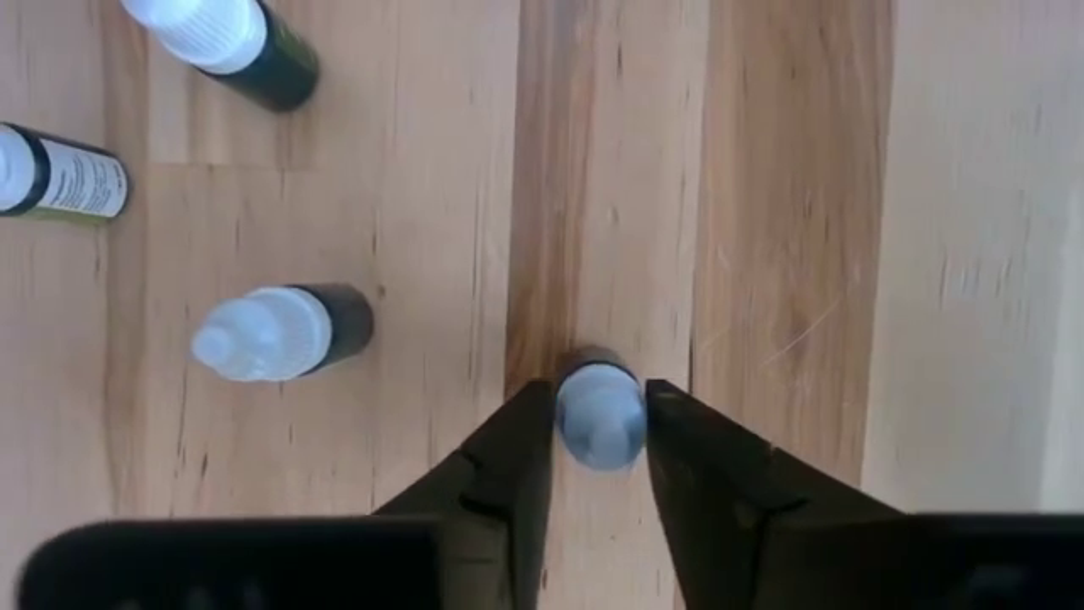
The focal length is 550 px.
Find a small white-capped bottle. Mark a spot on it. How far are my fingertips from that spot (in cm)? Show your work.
Where the fingertips would meet: pixel (601, 401), depth ≈ 10.9 cm
Small white-capped bottle: pixel (597, 415), depth ≈ 9.5 cm
Forward = object depth − fingertip depth = 9.5 − 10.9 = -1.4 cm
Right of the fingertips ≈ -0.2 cm
Down from the fingertips ≈ 0.0 cm
Distance = √(forward² + right² + down²) = √((-1.4)² + (-0.2)² + 0.0²) = 1.4 cm
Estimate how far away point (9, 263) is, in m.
0.131
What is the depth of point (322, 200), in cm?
13.0
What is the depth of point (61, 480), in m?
0.135
